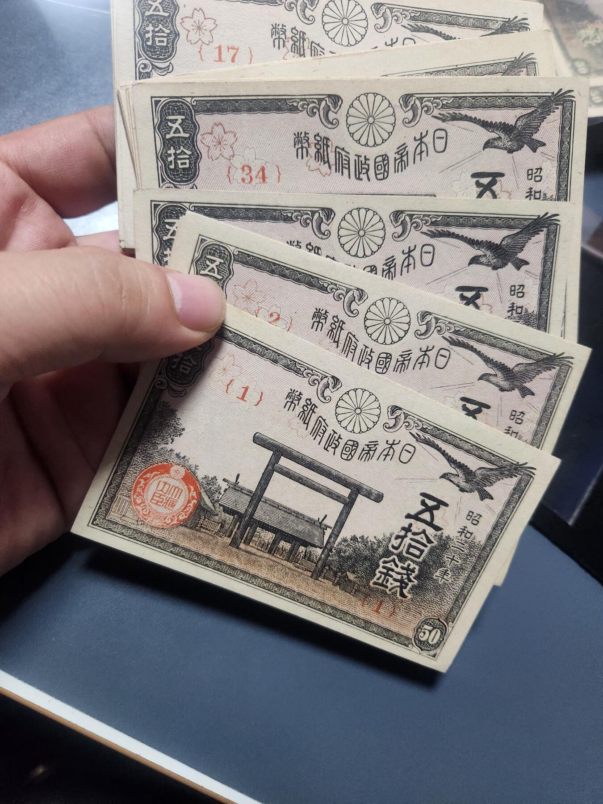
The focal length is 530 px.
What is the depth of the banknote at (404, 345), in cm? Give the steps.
Edge pixels: (172, 252), (570, 401)
Actual size: about 10.7 cm
Size in pixels = sqrt((570 - 172)^2 + (401 - 252)^2) = 425 px
Distance from the camera = focal length * actual size / size in pixels = 530 * 10.7 / 425 = 13.3 cm
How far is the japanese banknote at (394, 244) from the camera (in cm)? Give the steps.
Edge pixels: (133, 193), (579, 278)
Actual size: about 11.2 cm
Size in pixels = sqrt((579 - 133)^2 + (278 - 193)^2) = 454 px
Distance from the camera = focal length * actual size / size in pixels = 530 * 11.2 / 454 = 13.1 cm
